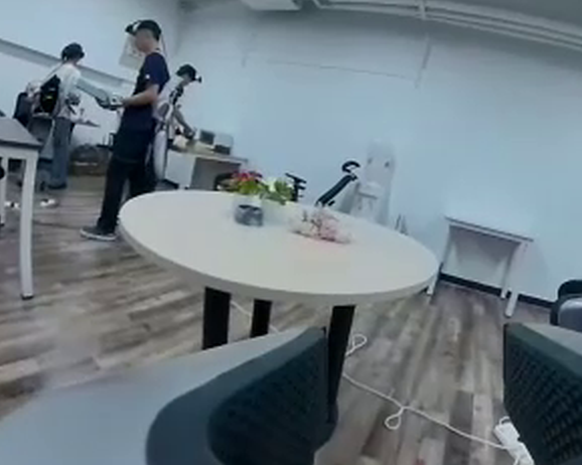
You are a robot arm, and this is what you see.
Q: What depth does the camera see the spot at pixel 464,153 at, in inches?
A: Maybe 112 inches.
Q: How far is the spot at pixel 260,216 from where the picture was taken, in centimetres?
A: Depth: 100 centimetres.
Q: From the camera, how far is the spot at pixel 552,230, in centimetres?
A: Around 238 centimetres.
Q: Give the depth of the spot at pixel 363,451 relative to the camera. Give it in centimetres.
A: Estimated at 107 centimetres.
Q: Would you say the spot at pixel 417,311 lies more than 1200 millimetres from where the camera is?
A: Yep.
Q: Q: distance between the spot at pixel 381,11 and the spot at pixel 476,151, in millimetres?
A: Best guess: 1978 millimetres.
